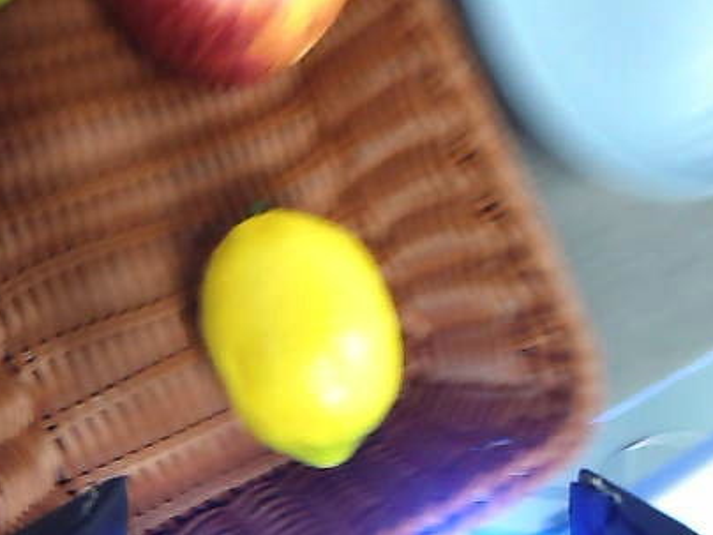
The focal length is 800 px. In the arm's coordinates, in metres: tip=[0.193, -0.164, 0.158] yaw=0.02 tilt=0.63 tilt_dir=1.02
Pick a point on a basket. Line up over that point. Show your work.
Basket: pixel (59, 267)
Going straight down, the gripper lands at: (193, 486)
Gap right in the picture: about -0.046 m
Gap up in the picture: about 0.069 m
Picture right, in the arm's axes = (cos(yaw), sin(yaw)) = (cos(0.02), sin(0.02)) = (1.000, 0.020)
Picture up, in the arm's axes = (-sin(yaw), cos(yaw)) = (-0.020, 1.000)
Move = gap right * picture right + gap up * picture up = -0.046 * (1.000, 0.020) + 0.069 * (-0.020, 1.000) = (-0.047, 0.068) m
Goal = tip + move = (0.193, -0.164) + (-0.047, 0.068) = (0.146, -0.096) m
Length of the move = sqrt((-0.047)^2 + 0.068^2) = 0.083 m
Lined up before the move (within 0.02 m)? 0.083 >= 0.02, so no
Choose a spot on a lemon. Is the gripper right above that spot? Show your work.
Lemon: pixel (300, 336)
Going straight down, the gripper lands at: (193, 486)
Gap right in the picture: about 0.019 m
Gap up in the picture: about 0.043 m
Picture right, in the arm's axes = (cos(yaw), sin(yaw)) = (cos(0.02), sin(0.02)) = (1.000, 0.020)
Picture up, in the arm's axes = (-sin(yaw), cos(yaw)) = (-0.020, 1.000)
Move = gap right * picture right + gap up * picture up = 0.019 * (1.000, 0.020) + 0.043 * (-0.020, 1.000) = (0.018, 0.043) m
Goal = tip + move = (0.193, -0.164) + (0.018, 0.043) = (0.211, -0.121) m
Length of the move = sqrt(0.018^2 + 0.043^2) = 0.047 m
Lined up (within 0.02 m)? 0.047 >= 0.02, so no
